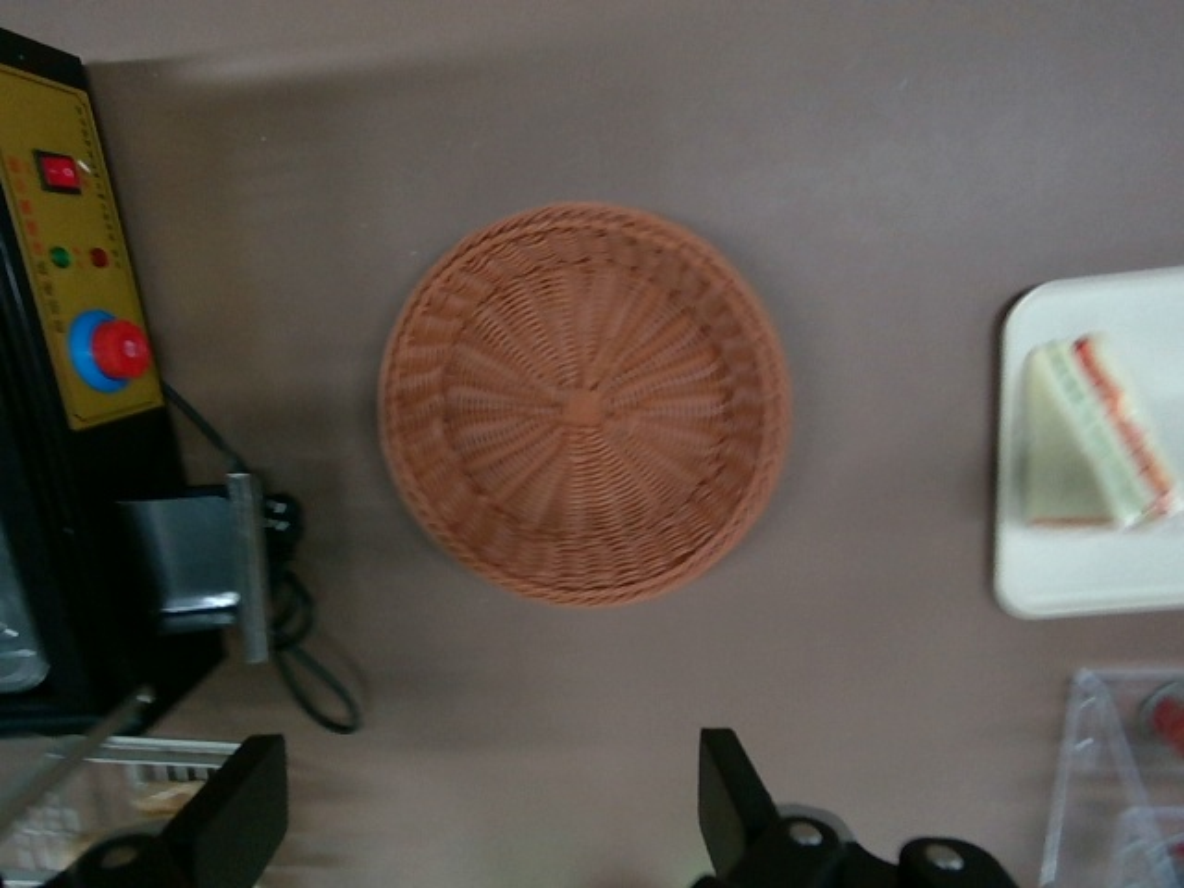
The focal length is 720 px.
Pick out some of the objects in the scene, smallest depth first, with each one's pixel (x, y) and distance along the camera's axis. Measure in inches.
1. brown wicker basket: [585, 404], 21.8 in
2. white square plate: [1040, 572], 22.7 in
3. clear plastic container: [1116, 820], 24.7 in
4. clear plastic container: [126, 785], 27.1 in

